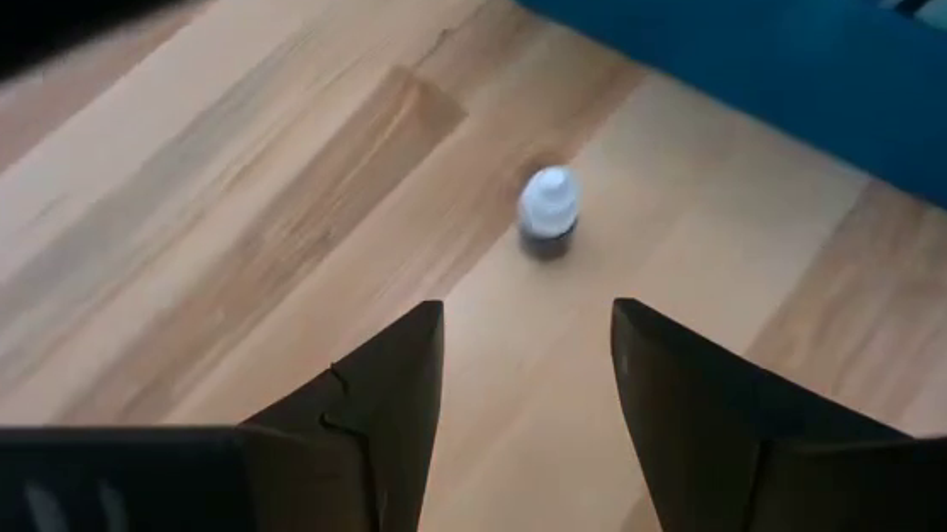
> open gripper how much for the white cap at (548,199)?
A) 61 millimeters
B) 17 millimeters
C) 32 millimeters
B
